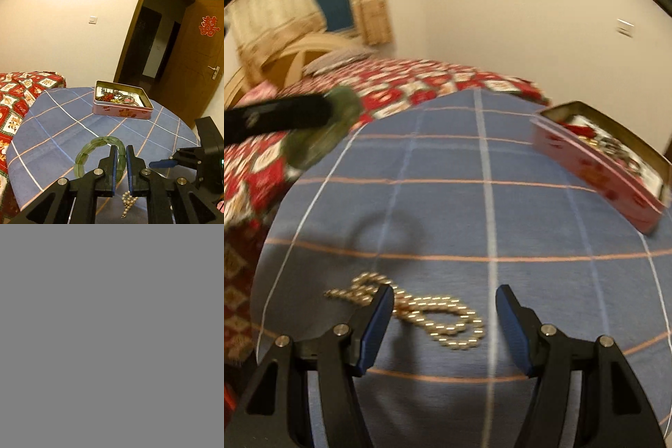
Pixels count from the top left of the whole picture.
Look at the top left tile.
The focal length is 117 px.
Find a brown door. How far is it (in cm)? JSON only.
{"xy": [195, 63], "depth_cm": 106.0}
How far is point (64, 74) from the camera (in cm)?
130.9
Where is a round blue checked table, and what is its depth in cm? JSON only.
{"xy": [58, 132], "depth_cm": 25.1}
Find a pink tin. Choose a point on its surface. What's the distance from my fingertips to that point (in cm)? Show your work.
Where the fingertips would meet: at (120, 148), depth ≈ 13.1 cm
Pink tin: at (122, 112), depth ≈ 36.1 cm
Ahead = object depth − fingertip depth = 36.1 − 13.1 = 23.0 cm
Right of the fingertips ≈ 0.6 cm
Down from the fingertips ≈ -5.4 cm
Total distance = √(ahead² + right² + down²) = √(23.0² + 0.6² + (-5.4)²) = 23.6 cm
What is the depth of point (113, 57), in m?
1.305
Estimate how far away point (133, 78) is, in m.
2.976
